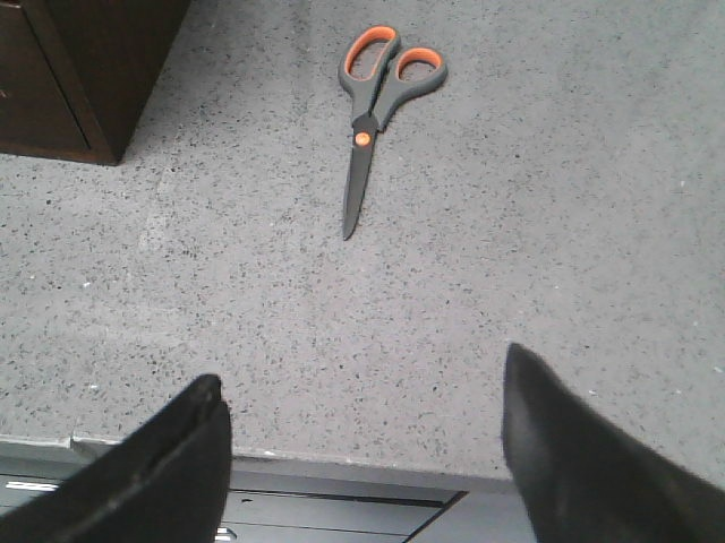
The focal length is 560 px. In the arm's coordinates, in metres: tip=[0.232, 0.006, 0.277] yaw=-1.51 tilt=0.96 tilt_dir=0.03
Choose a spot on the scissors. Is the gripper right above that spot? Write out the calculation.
Scissors: at (376, 96)
Going straight down, the gripper lands at: (357, 536)
Error right in the image: about 0.016 m
Error up in the image: about 0.288 m
Image right, in the arm's axes = (cos(yaw), sin(yaw)) = (cos(-1.51), sin(-1.51)) = (0.061, -0.998)
Image up, in the arm's axes = (-sin(yaw), cos(yaw)) = (0.998, 0.061)
Move = error right * image right + error up * image up = 0.016 * (0.061, -0.998) + 0.288 * (0.998, 0.061) = (0.288, 0.002) m
Goal = tip + move = (0.232, 0.006) + (0.288, 0.002) = (0.520, 0.008) m
Distance to move = sqrt(0.288^2 + 0.002^2) = 0.288 m
Lined up (within 0.02 m)? 0.288 >= 0.02, so no
